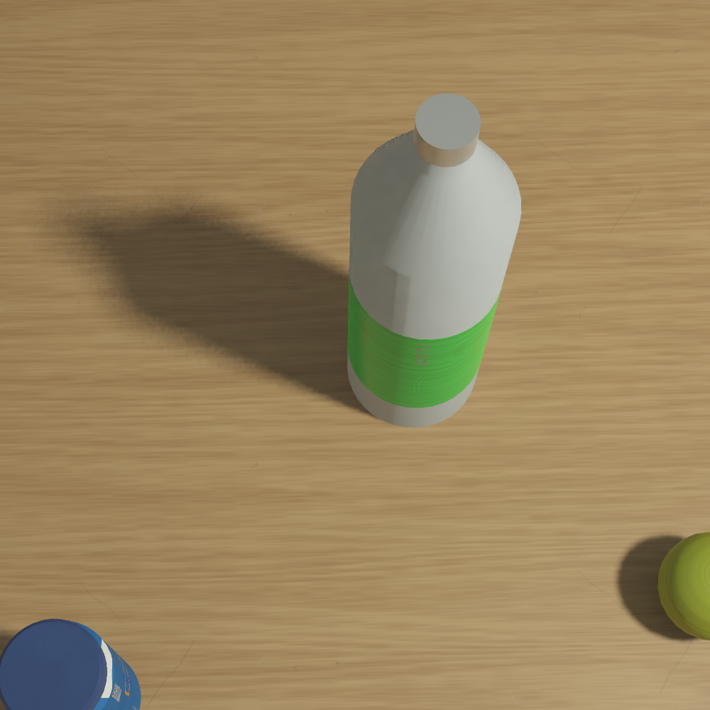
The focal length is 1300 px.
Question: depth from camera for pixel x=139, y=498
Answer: About 84.7 centimetres from the camera.

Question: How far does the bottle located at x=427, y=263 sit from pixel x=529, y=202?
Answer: Just about 30.7 centimetres.

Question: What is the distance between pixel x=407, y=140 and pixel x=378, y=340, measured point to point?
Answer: Roughly 15.5 centimetres in a straight line.

